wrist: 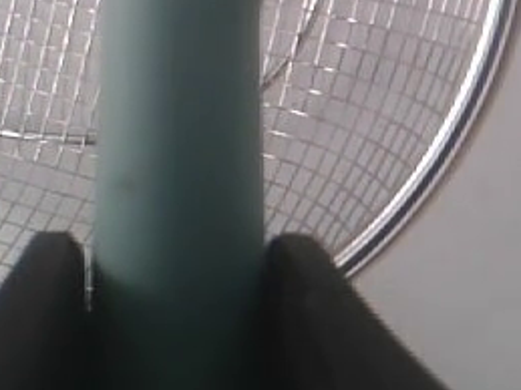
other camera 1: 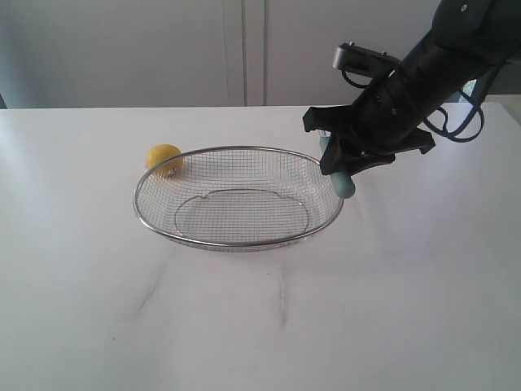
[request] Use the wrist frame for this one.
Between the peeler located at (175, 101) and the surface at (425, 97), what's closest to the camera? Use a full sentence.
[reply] Between the peeler located at (175, 101) and the surface at (425, 97), the one more in the foreground is the peeler located at (175, 101).
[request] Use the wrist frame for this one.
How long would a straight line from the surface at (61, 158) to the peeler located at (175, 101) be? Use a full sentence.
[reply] The vector from the surface at (61, 158) to the peeler located at (175, 101) has a length of 0.18 meters.
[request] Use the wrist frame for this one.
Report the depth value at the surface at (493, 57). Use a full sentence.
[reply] The surface at (493, 57) lies at roughly 0.18 meters from the camera.
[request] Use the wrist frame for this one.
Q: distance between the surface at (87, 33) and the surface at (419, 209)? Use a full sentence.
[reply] Measured point to point, the surface at (87, 33) and the surface at (419, 209) are 0.11 meters apart.
